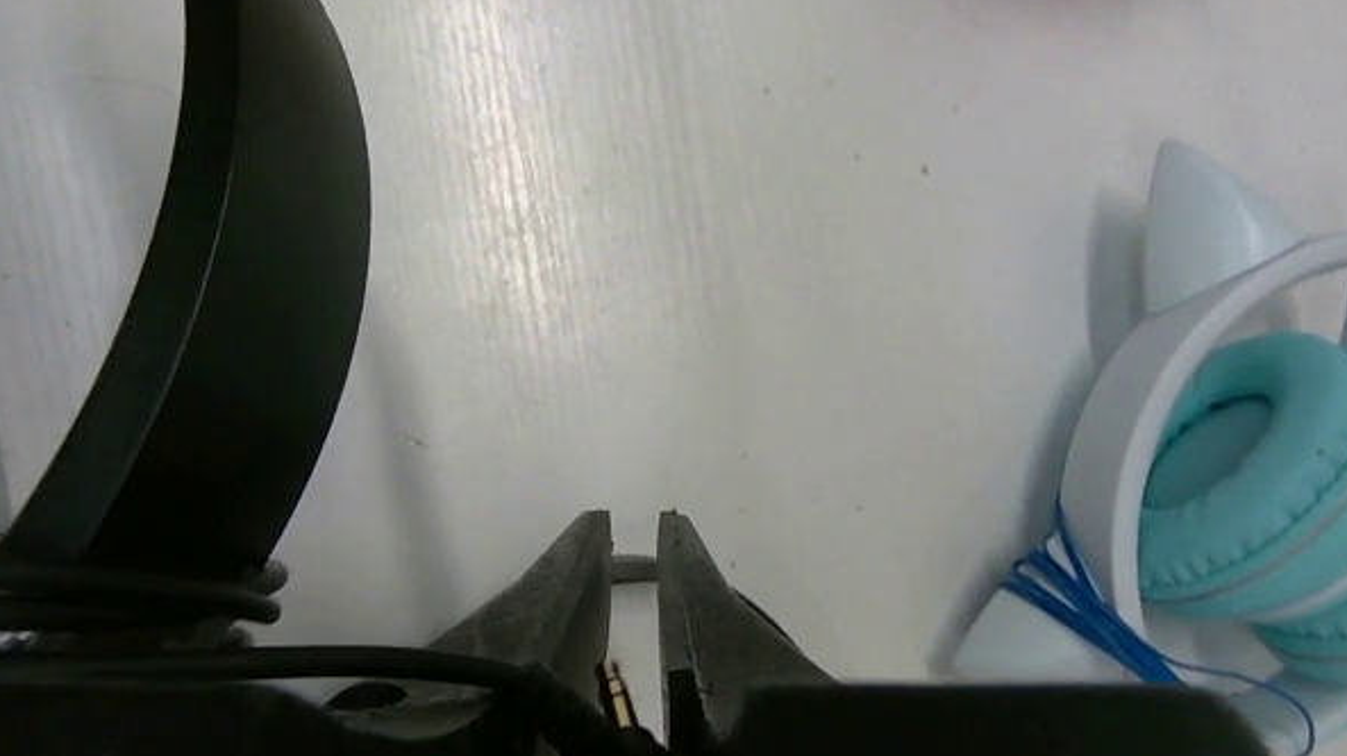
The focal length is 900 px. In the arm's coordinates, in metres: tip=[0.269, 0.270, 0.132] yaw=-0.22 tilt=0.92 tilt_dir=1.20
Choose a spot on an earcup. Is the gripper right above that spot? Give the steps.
Earcup: pixel (1261, 500)
Going straight down, the gripper lands at: (574, 497)
Offset right in the picture ≈ 0.168 m
Offset up in the picture ≈ 0.002 m
Picture right, in the arm's axes = (cos(yaw), sin(yaw)) = (cos(-0.22), sin(-0.22)) = (0.976, -0.218)
Picture up, in the arm's axes = (-sin(yaw), cos(yaw)) = (0.218, 0.976)
Move = offset right * picture right + offset up * picture up = 0.168 * (0.976, -0.218) + 0.002 * (0.218, 0.976) = (0.164, -0.035) m
Goal = tip + move = (0.269, 0.270) + (0.164, -0.035) = (0.433, 0.235) m
Distance to move = sqrt(0.164^2 + (-0.035)^2) = 0.168 m
Lined up (within 0.02 m)? 0.168 >= 0.02, so no
